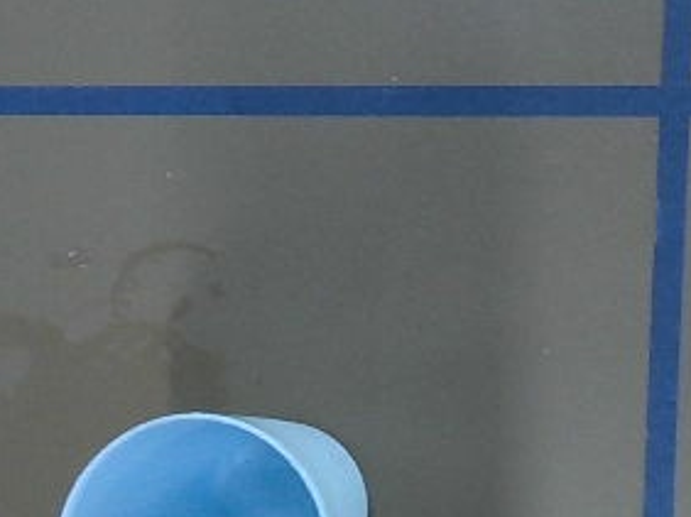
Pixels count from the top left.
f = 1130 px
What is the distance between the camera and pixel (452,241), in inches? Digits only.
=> 14.7
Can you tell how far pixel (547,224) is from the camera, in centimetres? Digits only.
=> 36.6
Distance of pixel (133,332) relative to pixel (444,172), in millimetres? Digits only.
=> 120
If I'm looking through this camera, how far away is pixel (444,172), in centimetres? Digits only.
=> 37.5
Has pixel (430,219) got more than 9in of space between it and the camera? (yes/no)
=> yes
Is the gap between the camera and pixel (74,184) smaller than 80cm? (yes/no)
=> yes
